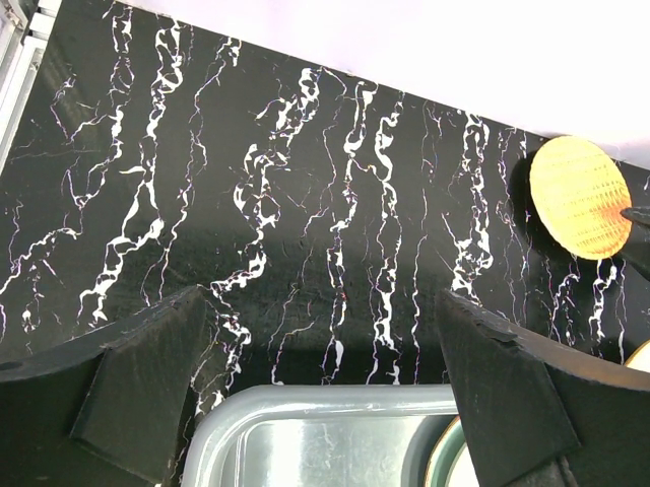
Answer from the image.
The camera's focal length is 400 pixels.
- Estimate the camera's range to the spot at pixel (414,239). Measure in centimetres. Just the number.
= 48
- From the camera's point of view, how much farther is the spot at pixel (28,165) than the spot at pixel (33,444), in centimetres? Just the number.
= 31
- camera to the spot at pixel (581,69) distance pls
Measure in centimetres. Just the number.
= 45
